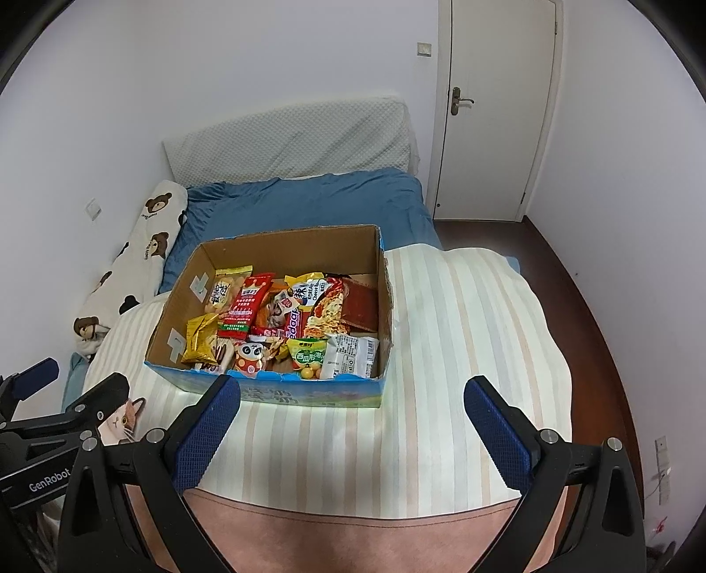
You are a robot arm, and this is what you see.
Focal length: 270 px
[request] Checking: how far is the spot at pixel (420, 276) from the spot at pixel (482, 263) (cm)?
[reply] Just about 14.4 centimetres.
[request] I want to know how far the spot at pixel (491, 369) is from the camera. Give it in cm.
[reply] It's 37.0 centimetres away.
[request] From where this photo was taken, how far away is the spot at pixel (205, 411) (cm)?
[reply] I'd say 8.1 centimetres.
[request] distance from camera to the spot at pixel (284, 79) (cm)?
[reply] 116.4 centimetres.
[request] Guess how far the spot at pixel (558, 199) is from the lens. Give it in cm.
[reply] I'd estimate 135.3 centimetres.
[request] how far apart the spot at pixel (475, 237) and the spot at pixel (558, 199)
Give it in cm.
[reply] Close to 71.4 centimetres.
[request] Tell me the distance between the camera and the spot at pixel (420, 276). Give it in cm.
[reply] I'd say 50.2 centimetres.
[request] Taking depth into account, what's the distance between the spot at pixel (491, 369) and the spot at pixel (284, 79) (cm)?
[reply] 171.8 centimetres or so.
